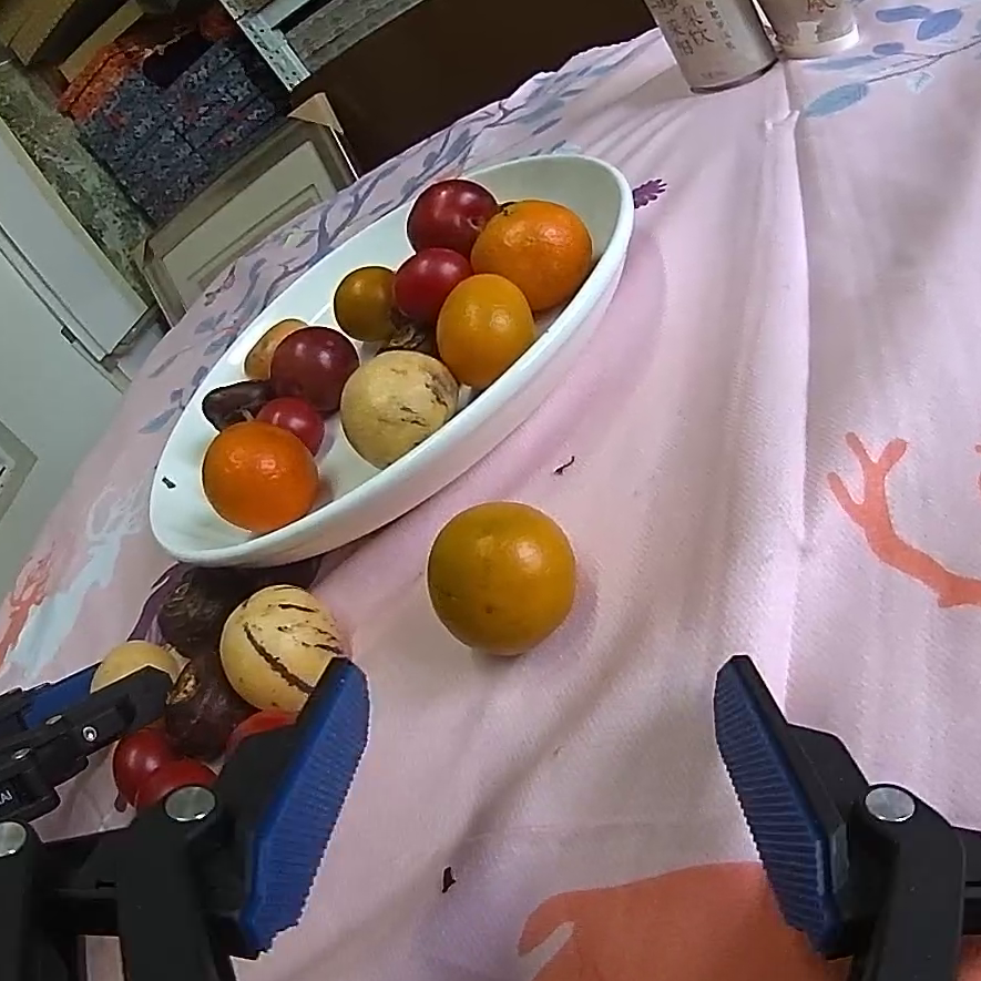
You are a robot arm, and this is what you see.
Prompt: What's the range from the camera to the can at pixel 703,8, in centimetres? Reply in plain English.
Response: About 33cm from the camera.

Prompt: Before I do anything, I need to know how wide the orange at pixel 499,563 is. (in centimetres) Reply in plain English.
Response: It measures about 4cm.

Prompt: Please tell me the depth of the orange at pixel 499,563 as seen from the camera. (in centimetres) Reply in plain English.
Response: It's about 16cm away.

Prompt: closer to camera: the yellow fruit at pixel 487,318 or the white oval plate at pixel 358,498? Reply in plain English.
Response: It looks like the white oval plate is nearer.

